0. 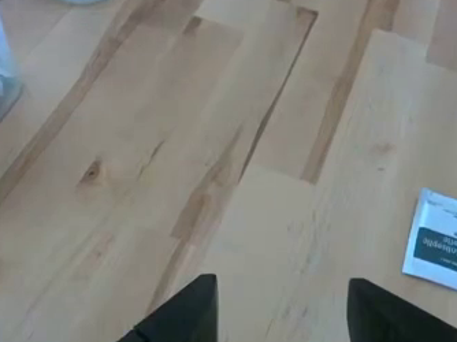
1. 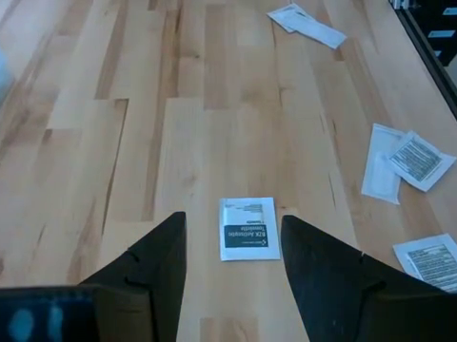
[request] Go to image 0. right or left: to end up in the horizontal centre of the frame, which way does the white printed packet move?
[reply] Left.
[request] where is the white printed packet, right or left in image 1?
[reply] Right.
